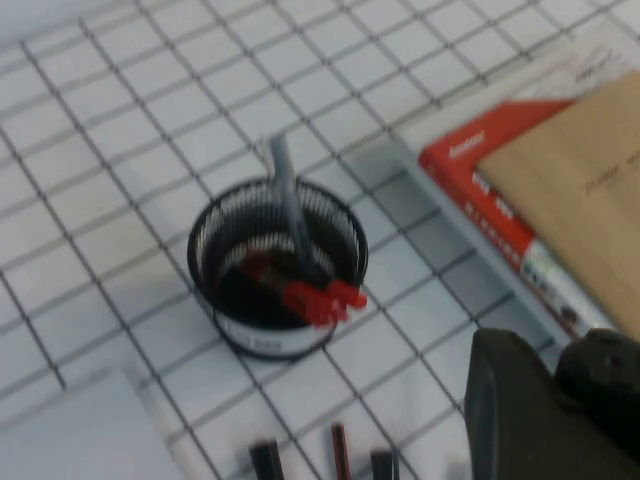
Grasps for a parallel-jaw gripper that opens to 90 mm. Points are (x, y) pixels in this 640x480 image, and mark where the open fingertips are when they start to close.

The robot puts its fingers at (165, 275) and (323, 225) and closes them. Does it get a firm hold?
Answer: Yes

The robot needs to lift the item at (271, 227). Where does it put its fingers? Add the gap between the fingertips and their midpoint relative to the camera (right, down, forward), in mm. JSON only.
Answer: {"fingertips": [[182, 318], [329, 257]], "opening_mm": 86, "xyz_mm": [-30, 21, 328]}

